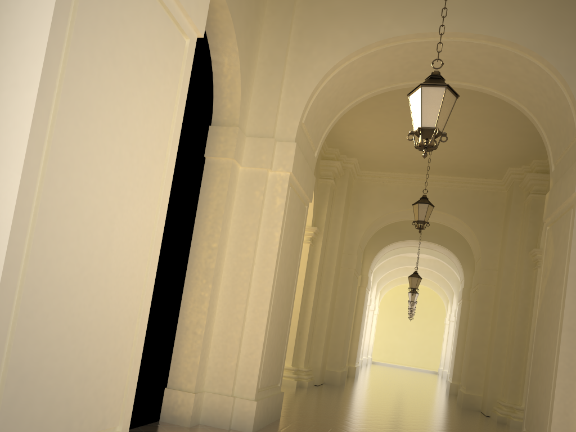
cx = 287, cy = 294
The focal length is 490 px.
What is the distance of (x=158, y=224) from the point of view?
11.9 feet

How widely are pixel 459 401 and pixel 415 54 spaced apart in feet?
34.3

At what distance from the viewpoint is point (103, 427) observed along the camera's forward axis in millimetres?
3293

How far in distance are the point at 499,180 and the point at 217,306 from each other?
1073cm

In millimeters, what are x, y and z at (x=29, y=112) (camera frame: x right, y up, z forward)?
(-1252, 881, 2387)

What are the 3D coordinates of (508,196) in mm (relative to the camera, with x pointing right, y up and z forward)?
(6237, 2775, 13950)

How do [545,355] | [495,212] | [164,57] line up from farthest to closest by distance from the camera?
1. [495,212]
2. [545,355]
3. [164,57]

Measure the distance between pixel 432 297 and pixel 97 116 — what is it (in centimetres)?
3950

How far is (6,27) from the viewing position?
2.48m

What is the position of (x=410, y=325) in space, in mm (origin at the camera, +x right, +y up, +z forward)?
(10058, -2522, 40313)

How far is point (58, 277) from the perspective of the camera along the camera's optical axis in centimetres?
269

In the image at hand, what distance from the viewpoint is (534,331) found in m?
7.11

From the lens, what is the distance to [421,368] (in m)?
35.7

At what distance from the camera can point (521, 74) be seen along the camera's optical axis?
679 centimetres

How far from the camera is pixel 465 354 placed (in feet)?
49.6

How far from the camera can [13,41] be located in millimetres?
2457

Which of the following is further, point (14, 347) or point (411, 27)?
point (411, 27)

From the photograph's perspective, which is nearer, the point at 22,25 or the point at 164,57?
the point at 22,25

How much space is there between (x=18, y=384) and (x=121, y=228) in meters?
1.16

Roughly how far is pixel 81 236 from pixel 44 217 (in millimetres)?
306

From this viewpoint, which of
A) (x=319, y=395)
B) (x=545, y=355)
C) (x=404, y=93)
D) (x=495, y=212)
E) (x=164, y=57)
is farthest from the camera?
(x=495, y=212)

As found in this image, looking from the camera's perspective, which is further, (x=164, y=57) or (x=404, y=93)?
(x=404, y=93)

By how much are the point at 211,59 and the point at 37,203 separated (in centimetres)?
479
